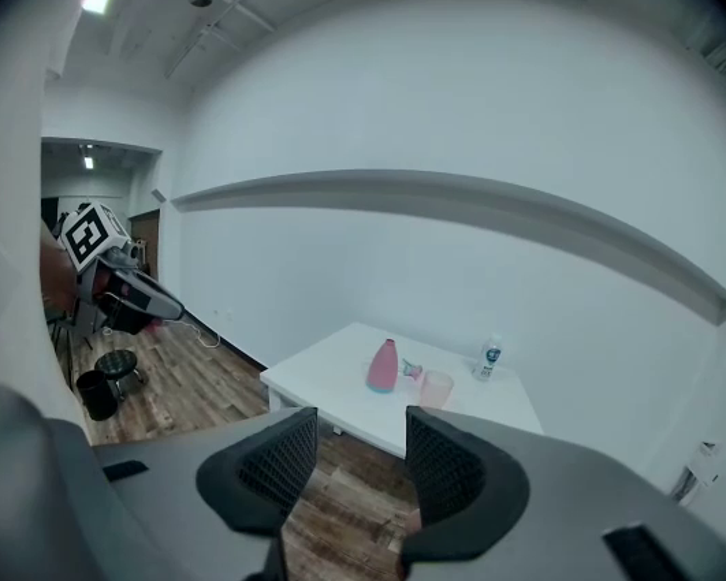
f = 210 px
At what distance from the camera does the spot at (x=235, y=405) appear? ~1204 millimeters
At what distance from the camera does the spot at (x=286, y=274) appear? ~1356 millimeters
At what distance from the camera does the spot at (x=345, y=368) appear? ~642 millimeters
